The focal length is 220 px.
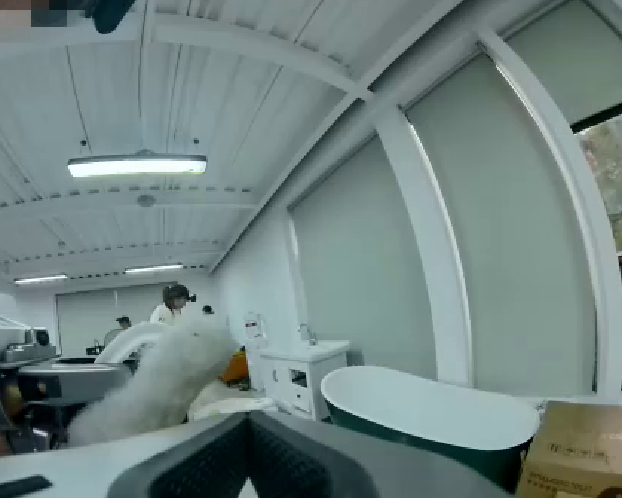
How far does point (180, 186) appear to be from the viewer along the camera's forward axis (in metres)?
2.455

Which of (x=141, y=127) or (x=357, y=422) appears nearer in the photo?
(x=357, y=422)

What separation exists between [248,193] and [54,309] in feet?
16.071

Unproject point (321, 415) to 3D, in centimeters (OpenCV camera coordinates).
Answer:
(15.2, 135.9, 158.9)

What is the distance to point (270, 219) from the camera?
10.386 ft

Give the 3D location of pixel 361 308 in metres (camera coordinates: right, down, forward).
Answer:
(0.481, 0.536, 2.082)

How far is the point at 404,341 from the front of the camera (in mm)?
1710

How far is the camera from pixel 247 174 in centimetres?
270.8

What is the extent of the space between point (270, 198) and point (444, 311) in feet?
8.201

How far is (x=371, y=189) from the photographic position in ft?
6.762

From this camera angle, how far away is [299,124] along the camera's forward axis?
7.117ft

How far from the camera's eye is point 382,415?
1366mm

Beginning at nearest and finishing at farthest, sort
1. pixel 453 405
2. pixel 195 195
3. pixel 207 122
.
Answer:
pixel 453 405 → pixel 207 122 → pixel 195 195

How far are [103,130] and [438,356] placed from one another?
3052mm

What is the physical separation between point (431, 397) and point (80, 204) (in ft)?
12.252

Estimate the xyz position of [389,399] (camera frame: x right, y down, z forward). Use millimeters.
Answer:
(620, 1035, 1418)

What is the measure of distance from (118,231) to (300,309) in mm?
3082

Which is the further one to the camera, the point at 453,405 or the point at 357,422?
the point at 453,405

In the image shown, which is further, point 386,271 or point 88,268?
point 88,268

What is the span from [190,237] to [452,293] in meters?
4.024

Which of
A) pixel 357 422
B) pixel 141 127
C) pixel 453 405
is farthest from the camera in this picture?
pixel 141 127

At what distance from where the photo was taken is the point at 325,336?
2.423m

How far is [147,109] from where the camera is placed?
140.7 cm
